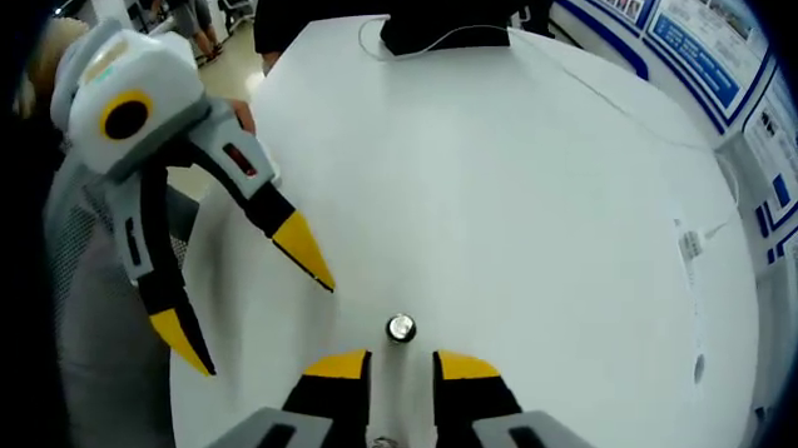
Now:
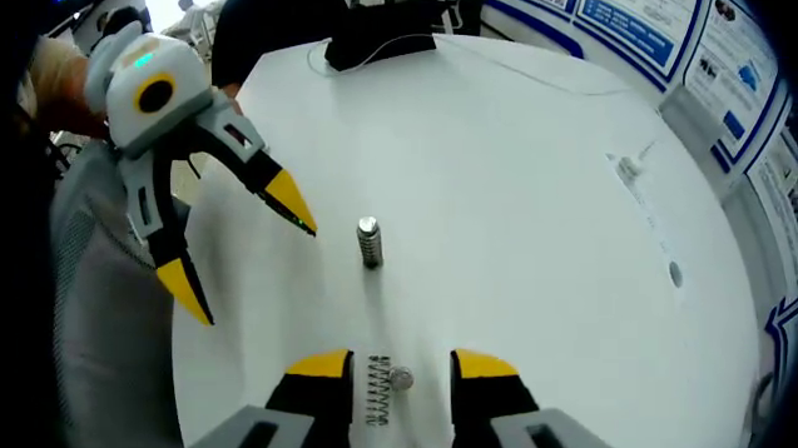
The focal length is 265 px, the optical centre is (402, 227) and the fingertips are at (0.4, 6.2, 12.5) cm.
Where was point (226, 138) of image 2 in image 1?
[225, 162]
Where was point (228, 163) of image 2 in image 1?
[230, 190]
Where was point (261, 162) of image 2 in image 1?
[268, 197]
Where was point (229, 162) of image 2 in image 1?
[231, 190]
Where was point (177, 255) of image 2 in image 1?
[170, 305]
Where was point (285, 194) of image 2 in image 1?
[297, 247]
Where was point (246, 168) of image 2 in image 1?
[249, 204]
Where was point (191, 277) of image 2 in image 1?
[187, 327]
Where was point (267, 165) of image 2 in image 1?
[276, 203]
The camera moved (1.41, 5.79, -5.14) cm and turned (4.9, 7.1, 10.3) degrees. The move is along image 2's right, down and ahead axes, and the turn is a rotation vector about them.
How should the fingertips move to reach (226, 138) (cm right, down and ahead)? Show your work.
Match in image 1: (225, 162)
Lens distortion: too large to triangulate
Estimated depth: about 15.7 cm
Right of the camera: about -13.2 cm
Down from the camera: about -6.7 cm
From the fingertips = (right, down, depth) - fingertips = (-13.2, -6.7, 15.7) - (0.4, 6.2, 12.5) = (-13.6, -12.9, 3.2) cm
Between the fingers? no
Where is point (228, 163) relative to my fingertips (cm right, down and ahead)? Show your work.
Match in image 1: (230, 190)
Lens distortion: too large to triangulate
Estimated depth: about 16.6 cm
Right of the camera: about -13.3 cm
Down from the camera: about -5.0 cm
From the fingertips = (right, down, depth) - fingertips = (-13.3, -5.0, 16.6) - (0.4, 6.2, 12.5) = (-13.7, -11.2, 4.1) cm
Between the fingers? no
